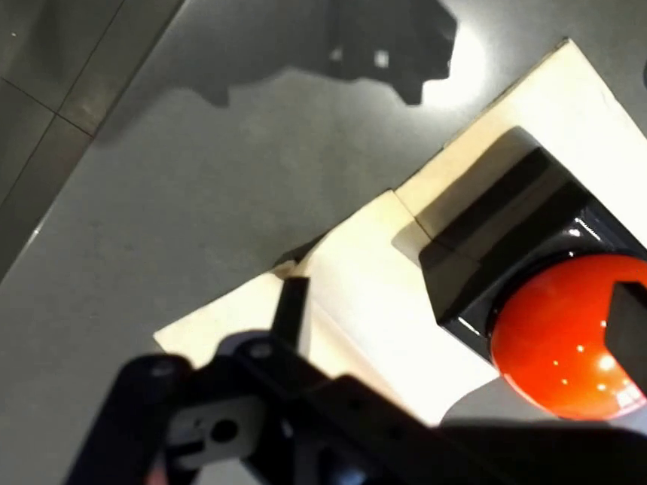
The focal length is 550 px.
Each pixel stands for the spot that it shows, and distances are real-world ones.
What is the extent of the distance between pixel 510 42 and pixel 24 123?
3.883 ft

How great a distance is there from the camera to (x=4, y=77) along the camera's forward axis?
3.817 feet

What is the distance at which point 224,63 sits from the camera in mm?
285

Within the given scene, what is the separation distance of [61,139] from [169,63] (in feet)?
3.459

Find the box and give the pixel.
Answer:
[510, 234]

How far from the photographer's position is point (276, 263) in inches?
13.39

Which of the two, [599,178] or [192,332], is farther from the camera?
[192,332]

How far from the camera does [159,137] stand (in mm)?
304

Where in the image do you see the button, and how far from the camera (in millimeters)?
(547, 340), 235 millimeters

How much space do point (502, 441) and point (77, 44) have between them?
4.045 ft

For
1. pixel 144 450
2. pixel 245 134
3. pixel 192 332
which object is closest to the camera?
pixel 144 450

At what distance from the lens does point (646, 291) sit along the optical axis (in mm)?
141

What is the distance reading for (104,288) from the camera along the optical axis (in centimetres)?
34.9

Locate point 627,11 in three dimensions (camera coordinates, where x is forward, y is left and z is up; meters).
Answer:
(0.268, -0.152, 0.116)

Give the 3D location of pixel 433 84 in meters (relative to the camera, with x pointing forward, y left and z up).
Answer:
(0.287, -0.058, 0.083)

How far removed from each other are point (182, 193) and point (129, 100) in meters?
0.056

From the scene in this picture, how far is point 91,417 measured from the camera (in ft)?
1.314

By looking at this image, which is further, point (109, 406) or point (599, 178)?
point (599, 178)

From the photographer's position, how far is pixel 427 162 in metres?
0.307
